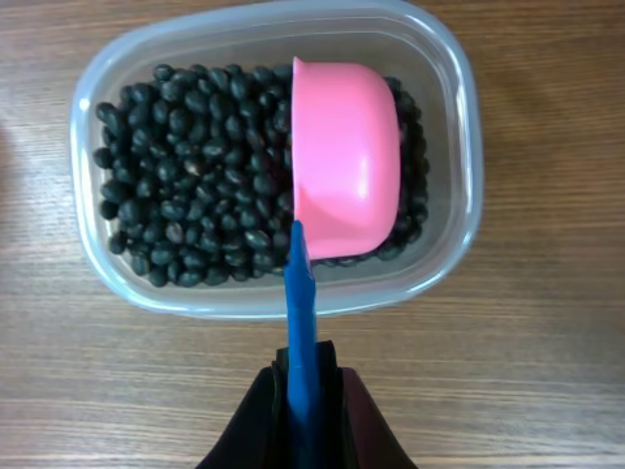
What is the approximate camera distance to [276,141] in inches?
6.87

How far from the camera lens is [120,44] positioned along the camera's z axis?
16.3 cm

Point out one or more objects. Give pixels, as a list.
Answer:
- clear tub [452, 91]
- pink scoop [344, 155]

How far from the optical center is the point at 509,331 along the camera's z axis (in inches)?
8.95

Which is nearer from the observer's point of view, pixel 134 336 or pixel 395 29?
pixel 395 29

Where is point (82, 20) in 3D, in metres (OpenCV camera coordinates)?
(-0.134, -0.125, 0.242)

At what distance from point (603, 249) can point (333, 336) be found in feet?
0.494

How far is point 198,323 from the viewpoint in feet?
0.796

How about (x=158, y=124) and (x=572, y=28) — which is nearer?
(x=158, y=124)

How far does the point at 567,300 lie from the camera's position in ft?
0.735

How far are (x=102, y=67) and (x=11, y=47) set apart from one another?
0.440 feet

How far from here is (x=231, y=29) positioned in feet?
0.532

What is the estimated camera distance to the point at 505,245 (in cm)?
22.6

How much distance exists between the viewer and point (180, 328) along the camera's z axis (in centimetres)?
24.4

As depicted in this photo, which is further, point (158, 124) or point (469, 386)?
point (469, 386)

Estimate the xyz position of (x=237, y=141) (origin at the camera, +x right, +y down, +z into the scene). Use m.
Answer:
(-0.031, -0.038, 0.173)

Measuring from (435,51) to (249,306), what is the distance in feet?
0.393

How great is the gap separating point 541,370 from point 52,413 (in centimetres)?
28.4
